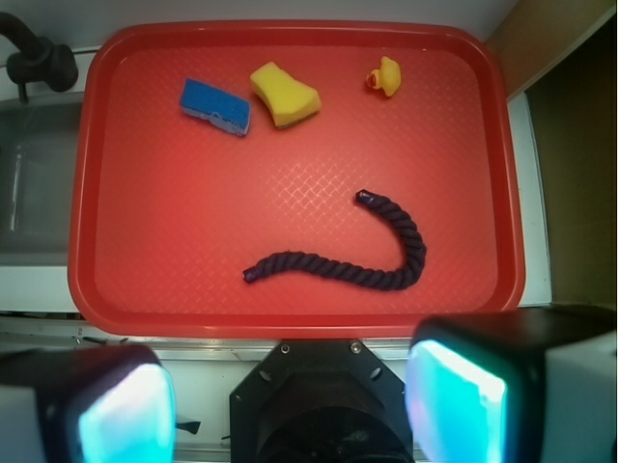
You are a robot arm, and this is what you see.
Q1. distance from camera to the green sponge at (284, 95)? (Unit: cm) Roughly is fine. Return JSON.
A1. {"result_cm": 27}

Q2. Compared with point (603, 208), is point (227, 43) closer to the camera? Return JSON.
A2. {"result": false}

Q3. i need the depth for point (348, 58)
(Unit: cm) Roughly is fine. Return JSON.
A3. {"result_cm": 31}

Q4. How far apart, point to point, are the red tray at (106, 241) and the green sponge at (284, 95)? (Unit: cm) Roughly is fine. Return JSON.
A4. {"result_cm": 21}

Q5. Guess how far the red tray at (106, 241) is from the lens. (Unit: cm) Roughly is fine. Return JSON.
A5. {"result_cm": 29}

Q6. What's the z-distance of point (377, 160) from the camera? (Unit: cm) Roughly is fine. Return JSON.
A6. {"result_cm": 30}

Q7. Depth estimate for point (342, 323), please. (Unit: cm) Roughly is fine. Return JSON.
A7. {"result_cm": 27}

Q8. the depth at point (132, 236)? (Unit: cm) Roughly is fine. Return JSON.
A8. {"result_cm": 29}

